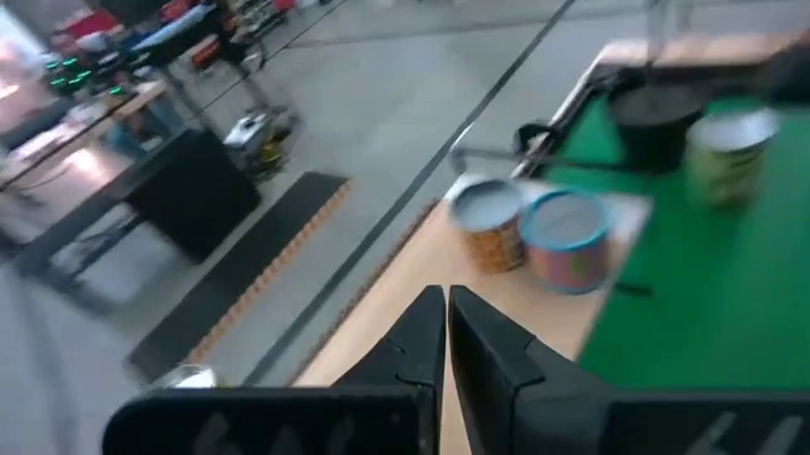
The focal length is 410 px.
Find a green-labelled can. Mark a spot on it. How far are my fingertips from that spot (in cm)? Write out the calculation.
Where the fingertips would meet: pixel (446, 303), depth ≈ 11.0 cm
Green-labelled can: pixel (727, 137), depth ≈ 43.4 cm
Forward = object depth − fingertip depth = 43.4 − 11.0 = 32.4 cm
Right of the fingertips ≈ 33.0 cm
Down from the fingertips ≈ -12.0 cm
Straight-line distance = √(forward² + right² + down²) = √(32.4² + 33.0² + (-12.0)²) = 47.8 cm
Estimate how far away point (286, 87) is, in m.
4.093
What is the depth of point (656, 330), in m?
0.422
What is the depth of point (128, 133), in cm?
244.0
